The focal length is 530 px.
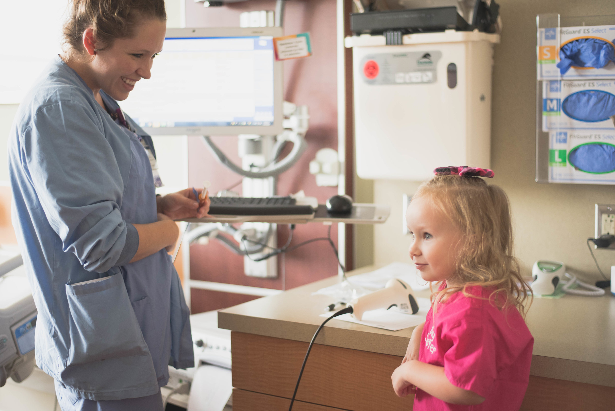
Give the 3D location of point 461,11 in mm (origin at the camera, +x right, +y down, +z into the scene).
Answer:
(438, -550, 1506)

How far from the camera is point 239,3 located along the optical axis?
1.81 meters

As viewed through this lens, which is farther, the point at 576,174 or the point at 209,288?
the point at 209,288

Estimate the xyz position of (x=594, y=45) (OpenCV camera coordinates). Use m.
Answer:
(0.72, -0.40, 1.32)

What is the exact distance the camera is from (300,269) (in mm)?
1824

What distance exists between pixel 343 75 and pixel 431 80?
1.14 feet

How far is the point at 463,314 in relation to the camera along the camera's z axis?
749 mm

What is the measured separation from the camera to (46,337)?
3.05 feet

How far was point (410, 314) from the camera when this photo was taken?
1.14 meters

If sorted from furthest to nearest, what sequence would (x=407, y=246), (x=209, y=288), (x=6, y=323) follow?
(x=209, y=288) > (x=407, y=246) > (x=6, y=323)

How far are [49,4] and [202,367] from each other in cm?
139

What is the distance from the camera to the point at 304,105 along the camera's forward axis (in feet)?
5.62

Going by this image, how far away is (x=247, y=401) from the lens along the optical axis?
46.4 inches

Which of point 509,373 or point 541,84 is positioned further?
point 541,84

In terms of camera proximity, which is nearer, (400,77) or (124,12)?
(124,12)

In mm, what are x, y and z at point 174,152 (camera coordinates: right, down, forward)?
(-507, -202, 2014)

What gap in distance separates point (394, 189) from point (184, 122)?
2.23ft

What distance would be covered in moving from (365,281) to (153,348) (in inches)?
24.9

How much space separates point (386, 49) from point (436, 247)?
816 mm

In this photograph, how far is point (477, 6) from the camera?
1.34 m

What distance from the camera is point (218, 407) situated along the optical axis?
56.2 inches

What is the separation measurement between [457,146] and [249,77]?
24.8 inches

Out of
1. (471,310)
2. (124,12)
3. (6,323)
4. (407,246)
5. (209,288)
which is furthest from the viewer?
(209,288)
